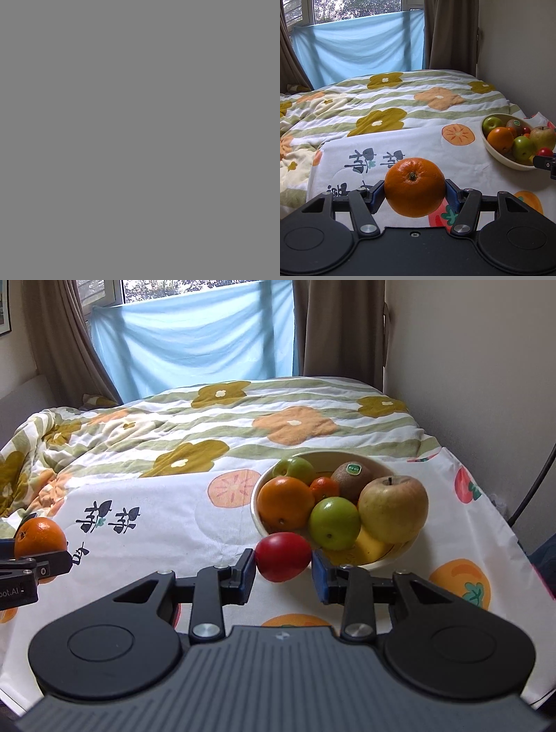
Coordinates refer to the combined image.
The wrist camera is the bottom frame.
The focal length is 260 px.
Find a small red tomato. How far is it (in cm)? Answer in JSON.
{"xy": [283, 561], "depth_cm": 13.1}
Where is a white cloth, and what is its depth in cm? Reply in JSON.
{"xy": [167, 516], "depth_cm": 32.6}
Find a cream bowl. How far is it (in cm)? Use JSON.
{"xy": [259, 519], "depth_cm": 27.0}
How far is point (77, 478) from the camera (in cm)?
74.4
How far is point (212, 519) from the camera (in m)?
0.321
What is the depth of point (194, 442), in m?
0.816
